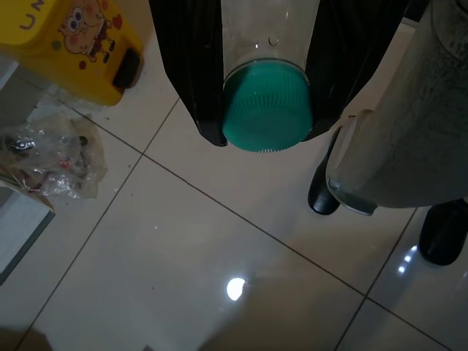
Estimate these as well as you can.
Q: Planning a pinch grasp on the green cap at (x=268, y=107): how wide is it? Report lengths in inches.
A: About 1.0 in, judging by the image.
